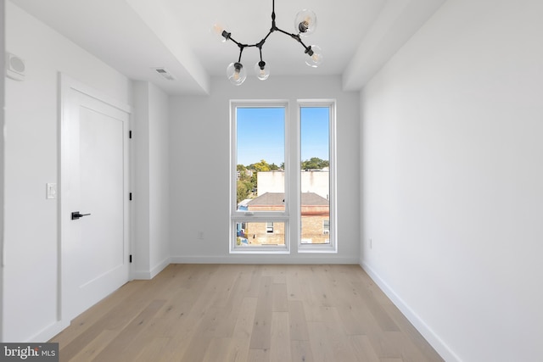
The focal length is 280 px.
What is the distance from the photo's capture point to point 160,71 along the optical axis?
3.18 metres

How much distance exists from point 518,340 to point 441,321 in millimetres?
674

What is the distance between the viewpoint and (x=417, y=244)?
7.67 ft

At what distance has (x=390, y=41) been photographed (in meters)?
2.54

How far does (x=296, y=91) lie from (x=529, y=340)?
3.56m

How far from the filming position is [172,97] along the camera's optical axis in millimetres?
4129

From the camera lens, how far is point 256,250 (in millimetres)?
4258

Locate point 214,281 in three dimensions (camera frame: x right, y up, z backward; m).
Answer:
(-0.69, -1.22, -3.41)

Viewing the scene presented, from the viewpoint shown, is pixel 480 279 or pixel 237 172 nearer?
pixel 480 279

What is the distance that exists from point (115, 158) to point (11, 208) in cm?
136

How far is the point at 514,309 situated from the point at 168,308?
2.64 meters

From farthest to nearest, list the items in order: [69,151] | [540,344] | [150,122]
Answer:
[150,122]
[69,151]
[540,344]

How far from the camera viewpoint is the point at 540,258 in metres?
1.26

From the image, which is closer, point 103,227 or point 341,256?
point 103,227

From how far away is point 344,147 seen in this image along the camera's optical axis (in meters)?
4.06

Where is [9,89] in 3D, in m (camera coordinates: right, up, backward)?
(-1.77, 0.62, -1.91)

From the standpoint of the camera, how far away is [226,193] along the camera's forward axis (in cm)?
411

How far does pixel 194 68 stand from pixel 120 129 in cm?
112

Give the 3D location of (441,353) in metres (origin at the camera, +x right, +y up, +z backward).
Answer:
(1.18, -1.20, -1.96)

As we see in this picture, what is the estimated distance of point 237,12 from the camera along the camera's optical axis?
2543 mm

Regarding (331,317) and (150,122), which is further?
(150,122)

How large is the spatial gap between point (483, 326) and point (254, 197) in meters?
3.16

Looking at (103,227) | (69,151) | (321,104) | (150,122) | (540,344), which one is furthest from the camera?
(321,104)
